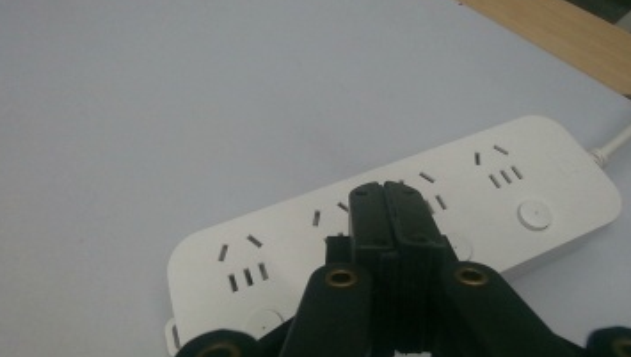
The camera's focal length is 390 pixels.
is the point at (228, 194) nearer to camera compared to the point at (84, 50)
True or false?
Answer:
True
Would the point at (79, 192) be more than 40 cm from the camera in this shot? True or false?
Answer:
False
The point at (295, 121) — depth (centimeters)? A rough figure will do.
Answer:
Around 24 cm
